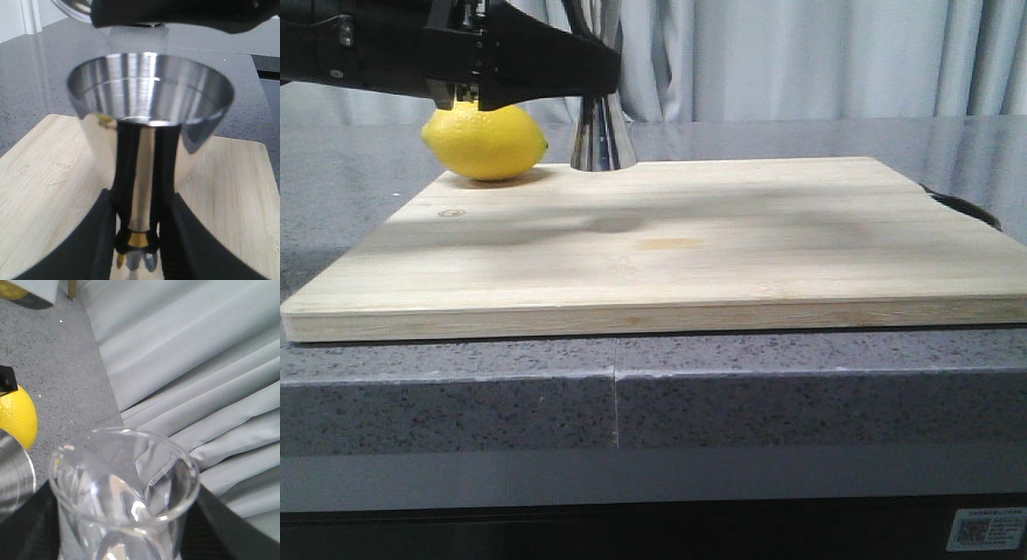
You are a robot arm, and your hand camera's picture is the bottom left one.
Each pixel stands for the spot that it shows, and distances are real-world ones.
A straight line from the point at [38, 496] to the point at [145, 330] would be 654 mm long.
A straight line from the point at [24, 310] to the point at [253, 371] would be 429 mm long.
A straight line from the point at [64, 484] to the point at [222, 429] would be 475 mm long.
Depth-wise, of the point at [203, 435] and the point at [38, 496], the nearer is the point at [38, 496].
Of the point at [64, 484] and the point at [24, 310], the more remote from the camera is the point at [24, 310].
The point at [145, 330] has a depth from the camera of 697 mm.
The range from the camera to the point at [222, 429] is 543 mm.
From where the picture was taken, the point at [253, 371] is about 535 mm away.
